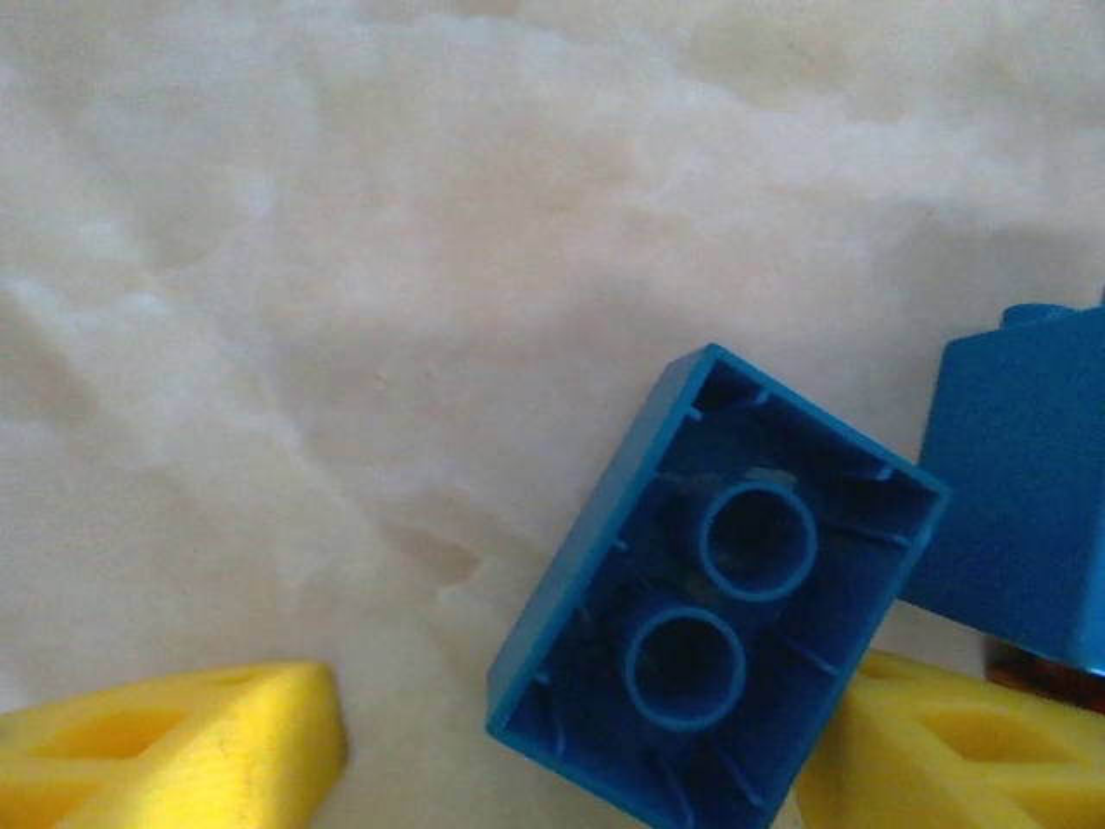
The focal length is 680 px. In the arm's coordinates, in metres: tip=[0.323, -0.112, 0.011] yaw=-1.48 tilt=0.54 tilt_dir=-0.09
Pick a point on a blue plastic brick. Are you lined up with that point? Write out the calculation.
Blue plastic brick: at (677, 660)
Where the gripper would land: (546, 668)
Offset right in the image ≈ 0.015 m
Offset up in the image ≈ 0.004 m
Image right, in the arm's axes = (cos(yaw), sin(yaw)) = (cos(-1.48), sin(-1.48)) = (0.091, -0.996)
Image up, in the arm's axes = (-sin(yaw), cos(yaw)) = (0.996, 0.091)
Move = offset right · image right + offset up · image up = 0.015 · (0.091, -0.996) + 0.004 · (0.996, 0.091) = (0.005, -0.015) m
Goal = tip + move = (0.323, -0.112) + (0.005, -0.015) = (0.328, -0.127) m
Length of the move = √(0.005² + (-0.015)²) = 0.016 m
Lined up (within 0.02 m)? 0.016 < 0.02, so yes
